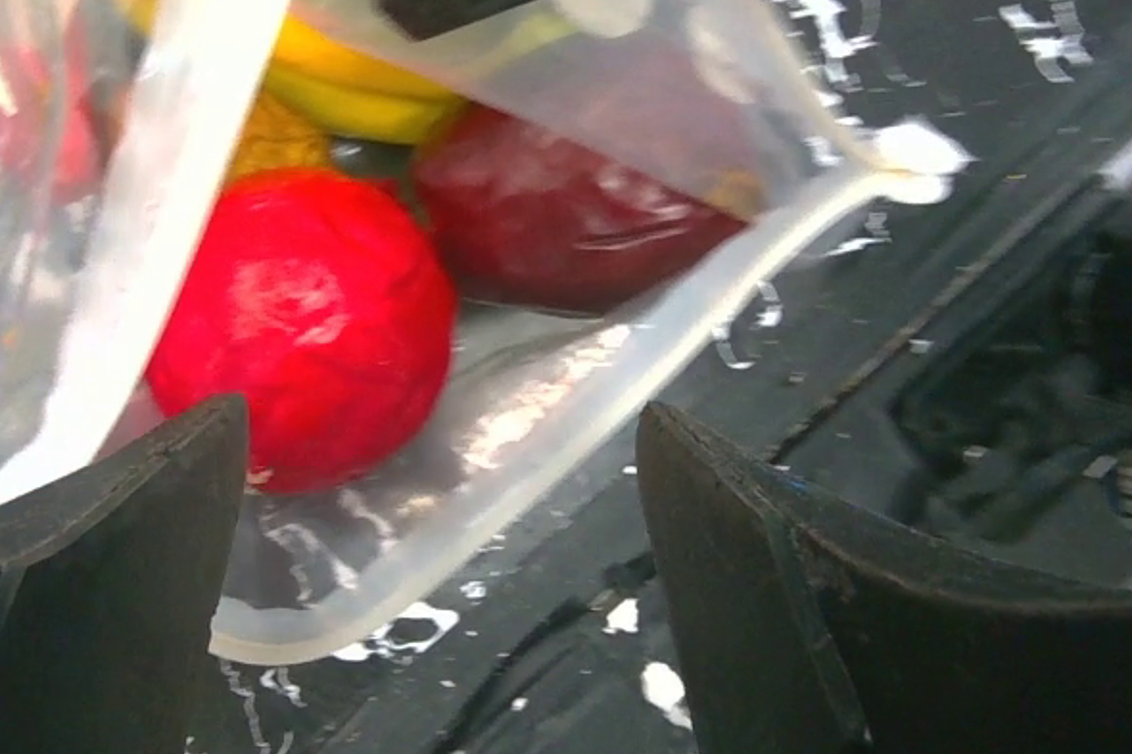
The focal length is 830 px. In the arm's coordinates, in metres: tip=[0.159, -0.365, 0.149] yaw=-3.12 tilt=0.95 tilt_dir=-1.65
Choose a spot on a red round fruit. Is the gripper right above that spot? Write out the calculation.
Red round fruit: at (311, 323)
Going straight down, the gripper lands at: (417, 409)
Gap right in the image ≈ -0.024 m
Gap up in the image ≈ 0.019 m
Image right, in the arm's axes = (cos(yaw), sin(yaw)) = (cos(-3.12), sin(-3.12)) = (-1.000, -0.022)
Image up, in the arm's axes = (-sin(yaw), cos(yaw)) = (0.022, -1.000)
Move = gap right × image right + gap up × image up = -0.024 × (-1.000, -0.022) + 0.019 × (0.022, -1.000) = (0.024, -0.018) m
New position = tip + move = (0.159, -0.365) + (0.024, -0.018) = (0.183, -0.383) m
Length of the move = √(0.024² + (-0.018)²) = 0.030 m
Lined up (within 0.02 m)? 0.030 ≥ 0.02, so no
